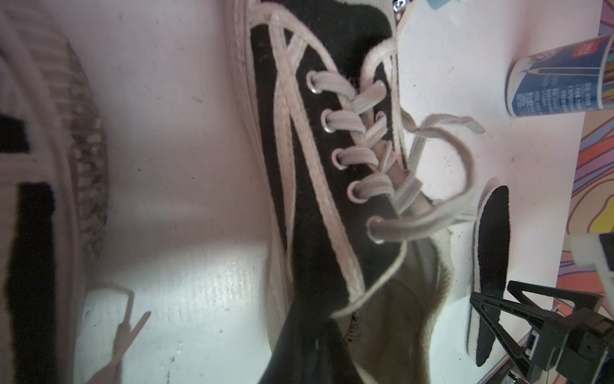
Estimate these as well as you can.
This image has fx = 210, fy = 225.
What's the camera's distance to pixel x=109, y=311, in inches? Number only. 3.9
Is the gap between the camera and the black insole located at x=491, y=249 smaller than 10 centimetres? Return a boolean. false
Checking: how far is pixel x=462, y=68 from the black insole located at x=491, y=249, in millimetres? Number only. 220
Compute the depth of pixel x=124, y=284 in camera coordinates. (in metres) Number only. 0.102
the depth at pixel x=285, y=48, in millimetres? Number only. 84
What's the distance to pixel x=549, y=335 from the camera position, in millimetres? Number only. 202
